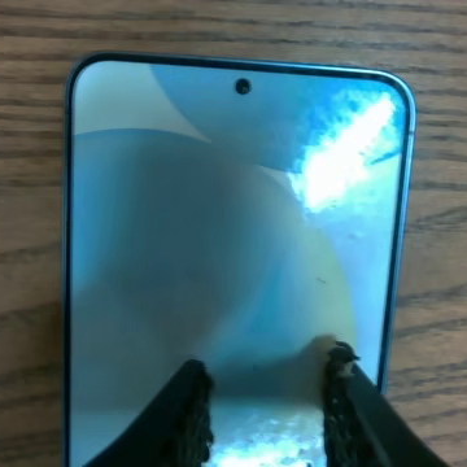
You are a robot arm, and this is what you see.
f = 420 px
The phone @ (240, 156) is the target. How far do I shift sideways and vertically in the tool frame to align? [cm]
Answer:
Left 0.2 cm / up 4.7 cm.
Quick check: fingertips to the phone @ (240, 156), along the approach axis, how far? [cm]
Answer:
1.8 cm.
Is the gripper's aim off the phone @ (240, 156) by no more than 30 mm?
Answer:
No.
